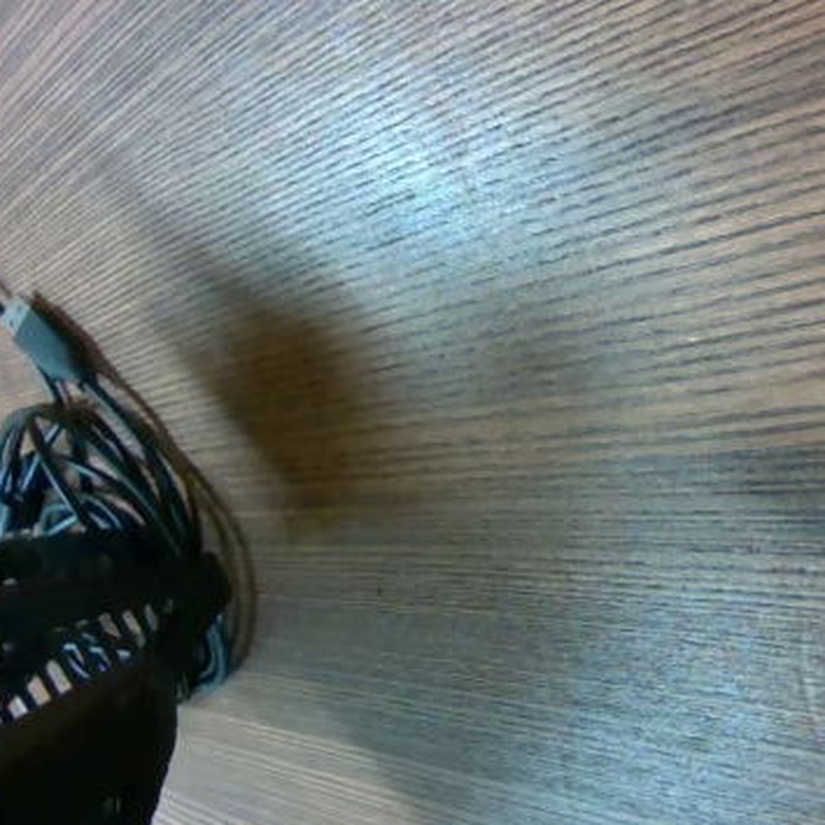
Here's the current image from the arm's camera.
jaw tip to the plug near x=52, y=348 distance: 23 cm.
